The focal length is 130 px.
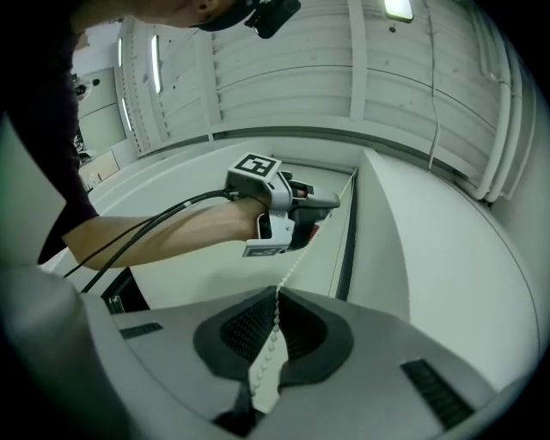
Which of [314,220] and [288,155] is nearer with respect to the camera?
[314,220]

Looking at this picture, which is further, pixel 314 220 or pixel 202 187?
pixel 202 187

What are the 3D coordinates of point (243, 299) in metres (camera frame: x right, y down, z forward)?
(-0.023, 0.054, 0.081)

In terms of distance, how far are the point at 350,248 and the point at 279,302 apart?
0.44m

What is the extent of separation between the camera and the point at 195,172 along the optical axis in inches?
23.63

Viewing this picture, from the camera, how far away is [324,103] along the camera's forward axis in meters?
0.89

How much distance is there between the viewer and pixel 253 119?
3.597ft

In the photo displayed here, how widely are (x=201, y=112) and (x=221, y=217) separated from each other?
2.16m

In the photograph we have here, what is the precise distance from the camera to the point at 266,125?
109.2 centimetres

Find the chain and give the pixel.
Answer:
(284,279)

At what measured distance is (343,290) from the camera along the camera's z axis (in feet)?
1.09

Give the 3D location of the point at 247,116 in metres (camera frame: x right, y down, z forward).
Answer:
(-0.331, -1.216, 1.251)

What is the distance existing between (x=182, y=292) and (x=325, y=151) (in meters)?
1.22

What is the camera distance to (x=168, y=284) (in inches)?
13.63

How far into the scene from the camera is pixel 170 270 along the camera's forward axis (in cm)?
38.5

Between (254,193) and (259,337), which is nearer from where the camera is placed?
(259,337)

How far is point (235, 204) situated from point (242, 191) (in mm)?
23

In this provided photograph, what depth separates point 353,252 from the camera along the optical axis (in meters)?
0.43
